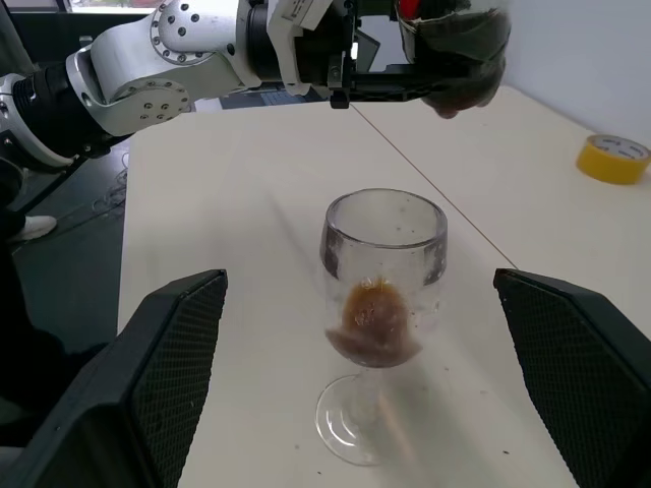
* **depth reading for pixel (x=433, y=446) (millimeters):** 277
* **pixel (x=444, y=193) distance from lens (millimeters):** 527
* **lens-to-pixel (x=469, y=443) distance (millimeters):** 279
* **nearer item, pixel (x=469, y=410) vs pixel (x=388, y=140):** pixel (x=469, y=410)
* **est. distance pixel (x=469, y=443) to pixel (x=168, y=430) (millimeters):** 272
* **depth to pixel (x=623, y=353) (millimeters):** 64
